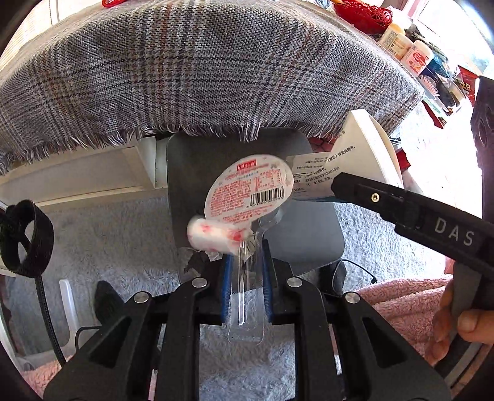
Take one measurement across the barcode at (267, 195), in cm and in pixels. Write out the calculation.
Real span ≈ 2.2 cm
Opposite edges: (250, 200), (283, 192)
Span in pixels = √((283 - 250)² + (200 - 192)²) = 34 px
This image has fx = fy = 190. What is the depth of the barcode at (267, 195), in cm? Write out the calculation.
Depth = focal length · real span / span in pixels = 190 · 2.2 / 34 = 12.3 cm
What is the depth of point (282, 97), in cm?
19.3
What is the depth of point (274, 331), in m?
0.354
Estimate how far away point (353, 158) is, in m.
0.115
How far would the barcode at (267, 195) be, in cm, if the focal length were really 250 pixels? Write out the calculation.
Depth = focal length · real span / span in pixels = 250 · 2.2 / 34 = 16.2 cm
